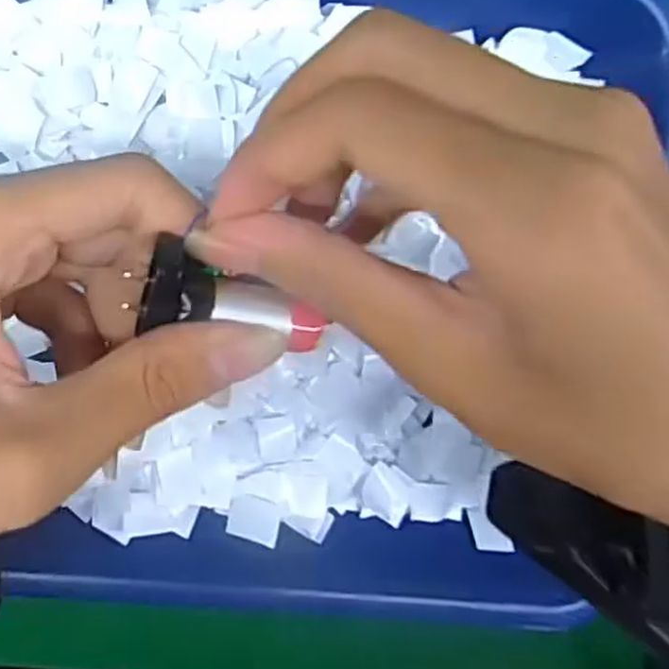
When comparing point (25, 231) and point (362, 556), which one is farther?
point (362, 556)

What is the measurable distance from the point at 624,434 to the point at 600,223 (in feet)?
0.16

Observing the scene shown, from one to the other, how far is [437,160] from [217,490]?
197mm

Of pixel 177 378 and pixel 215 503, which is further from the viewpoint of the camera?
pixel 215 503

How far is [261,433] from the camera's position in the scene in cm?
28.9

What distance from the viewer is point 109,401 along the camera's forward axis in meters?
0.15

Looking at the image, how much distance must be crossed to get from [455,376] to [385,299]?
2.1 cm

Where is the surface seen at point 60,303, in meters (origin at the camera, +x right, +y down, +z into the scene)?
(-0.075, -0.008, 0.183)

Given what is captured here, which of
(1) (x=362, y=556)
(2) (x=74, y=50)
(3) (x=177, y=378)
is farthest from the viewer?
(1) (x=362, y=556)

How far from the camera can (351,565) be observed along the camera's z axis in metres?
0.30

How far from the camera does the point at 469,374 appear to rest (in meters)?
0.16

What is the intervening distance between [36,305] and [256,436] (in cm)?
12.8

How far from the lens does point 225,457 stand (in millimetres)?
288

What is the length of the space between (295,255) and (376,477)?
16.6 centimetres

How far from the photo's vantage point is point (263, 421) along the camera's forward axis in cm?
28.9

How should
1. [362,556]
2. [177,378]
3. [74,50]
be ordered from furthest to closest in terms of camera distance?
[362,556] → [74,50] → [177,378]

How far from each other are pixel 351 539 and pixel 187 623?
76mm

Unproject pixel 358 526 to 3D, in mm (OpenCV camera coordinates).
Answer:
(6, 74, 307)

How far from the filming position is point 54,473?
0.14 metres

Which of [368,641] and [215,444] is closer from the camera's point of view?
[215,444]

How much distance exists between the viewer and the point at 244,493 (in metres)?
0.29

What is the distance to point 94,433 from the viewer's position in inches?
5.79

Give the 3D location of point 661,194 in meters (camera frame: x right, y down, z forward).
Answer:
(0.057, -0.027, 0.136)
